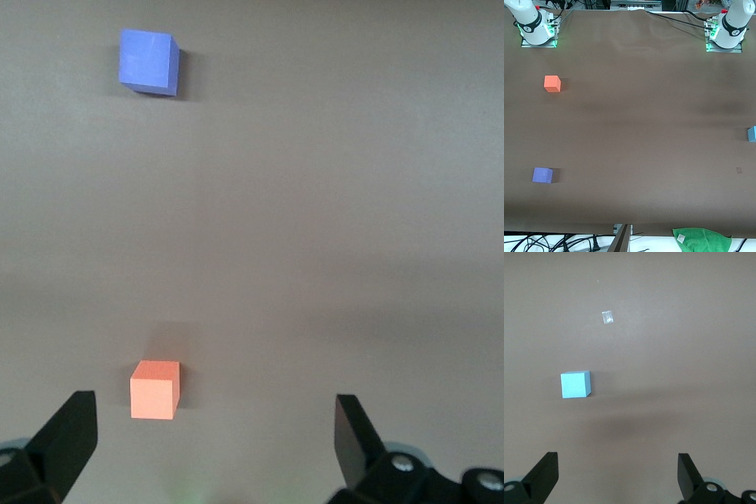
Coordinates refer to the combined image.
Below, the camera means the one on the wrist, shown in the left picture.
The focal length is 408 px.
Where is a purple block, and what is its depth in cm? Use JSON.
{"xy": [148, 62], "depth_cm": 48.4}
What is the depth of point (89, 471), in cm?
67.3
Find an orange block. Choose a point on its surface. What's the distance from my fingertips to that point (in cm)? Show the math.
Where the fingertips would meet: at (219, 401), depth: about 16.4 cm
Orange block: at (154, 389), depth: about 57.8 cm
Forward = object depth - fingertip depth = 57.8 - 16.4 = 41.4 cm
Right of the fingertips: about -12.0 cm
Down from the fingertips: about 13.3 cm
Distance = sqrt(forward^2 + right^2 + down^2) = sqrt(41.4^2 + (-12.0)^2 + 13.3^2) = 45.1 cm
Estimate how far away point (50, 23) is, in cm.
52.7
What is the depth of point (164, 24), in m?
0.527
